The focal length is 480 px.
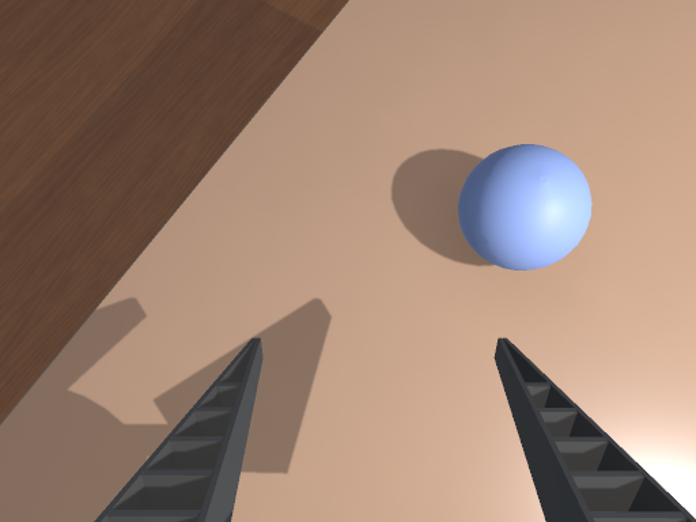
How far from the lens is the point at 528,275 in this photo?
28.0 cm

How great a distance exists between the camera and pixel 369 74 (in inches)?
12.85

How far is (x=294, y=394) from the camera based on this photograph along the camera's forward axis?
0.868 ft

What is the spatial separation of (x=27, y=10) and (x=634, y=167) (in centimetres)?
157.3

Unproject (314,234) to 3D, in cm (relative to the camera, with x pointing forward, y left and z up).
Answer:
(29.3, 2.0, 1.6)

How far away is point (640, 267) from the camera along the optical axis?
0.914 ft

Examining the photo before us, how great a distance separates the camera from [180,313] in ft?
0.922

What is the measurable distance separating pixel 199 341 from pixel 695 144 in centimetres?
32.7

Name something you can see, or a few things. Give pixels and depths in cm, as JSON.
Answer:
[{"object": "ball", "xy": [525, 207], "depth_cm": 22.5}]

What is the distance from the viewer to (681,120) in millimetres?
306

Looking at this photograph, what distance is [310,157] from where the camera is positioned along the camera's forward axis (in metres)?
0.309

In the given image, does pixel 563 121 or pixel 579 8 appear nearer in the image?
pixel 563 121

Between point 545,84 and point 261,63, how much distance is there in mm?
1037

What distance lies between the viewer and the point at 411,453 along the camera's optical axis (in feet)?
0.831

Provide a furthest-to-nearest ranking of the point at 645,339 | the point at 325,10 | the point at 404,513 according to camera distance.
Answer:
the point at 325,10, the point at 645,339, the point at 404,513

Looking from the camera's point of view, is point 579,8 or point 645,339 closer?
point 645,339

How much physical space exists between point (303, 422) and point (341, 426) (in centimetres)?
2.1

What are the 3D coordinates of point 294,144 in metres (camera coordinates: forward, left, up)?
(0.312, 0.035, 0.076)
